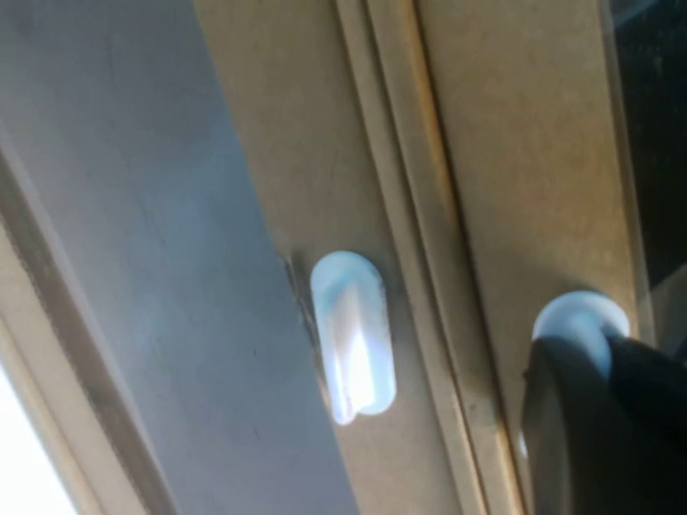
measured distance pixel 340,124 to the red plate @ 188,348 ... not in view
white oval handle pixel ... 352,336
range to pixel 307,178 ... 4.8 inches
